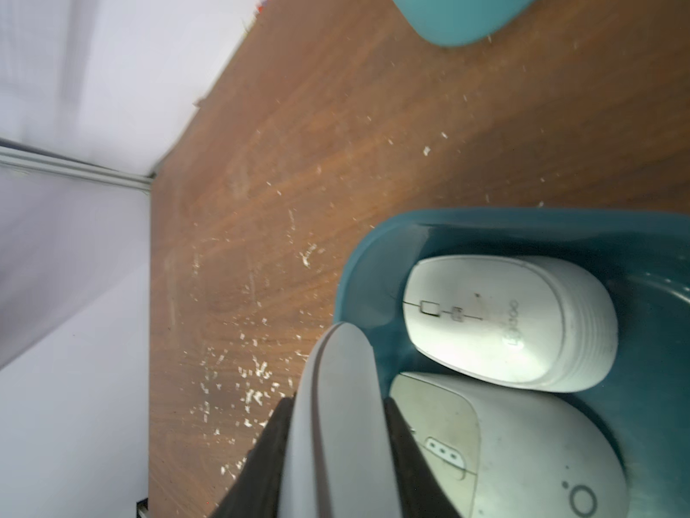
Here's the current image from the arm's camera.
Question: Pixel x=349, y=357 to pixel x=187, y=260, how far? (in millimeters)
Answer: About 500 millimeters, straight-line.

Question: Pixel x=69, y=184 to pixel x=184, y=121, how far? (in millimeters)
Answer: About 350 millimeters, straight-line.

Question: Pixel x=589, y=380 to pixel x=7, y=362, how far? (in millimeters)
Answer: About 847 millimeters, straight-line.

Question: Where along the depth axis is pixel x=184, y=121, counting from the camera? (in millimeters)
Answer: Estimated at 558 millimeters.

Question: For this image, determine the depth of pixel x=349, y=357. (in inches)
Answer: About 3.7 inches.

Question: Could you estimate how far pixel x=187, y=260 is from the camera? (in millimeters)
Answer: Its depth is about 506 millimeters.

